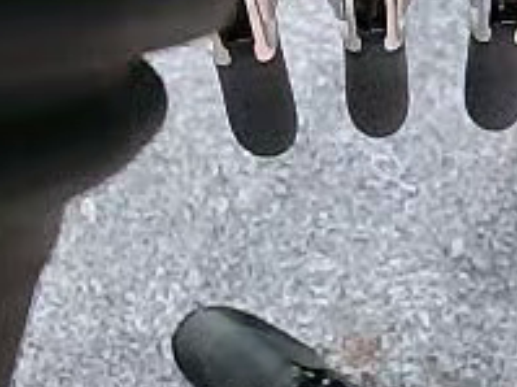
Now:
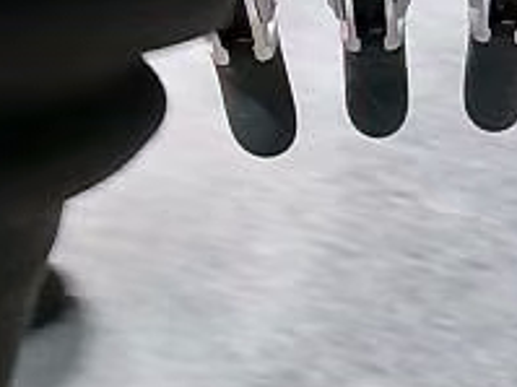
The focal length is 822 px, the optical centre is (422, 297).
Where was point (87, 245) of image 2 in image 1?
out of view
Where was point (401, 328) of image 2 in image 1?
[73, 213]
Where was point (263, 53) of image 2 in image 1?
on the gripper
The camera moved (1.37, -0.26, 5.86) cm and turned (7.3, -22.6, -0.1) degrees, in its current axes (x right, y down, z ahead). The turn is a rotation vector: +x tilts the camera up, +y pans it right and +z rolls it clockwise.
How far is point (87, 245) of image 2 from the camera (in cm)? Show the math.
Same point in image 1: out of view, so can't triangulate
Depth by eye ≈ 67.8 cm
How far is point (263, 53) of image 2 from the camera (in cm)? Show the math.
Same point in image 1: it moves with the camera, so can't triangulate
Depth by eye ≈ 16.5 cm
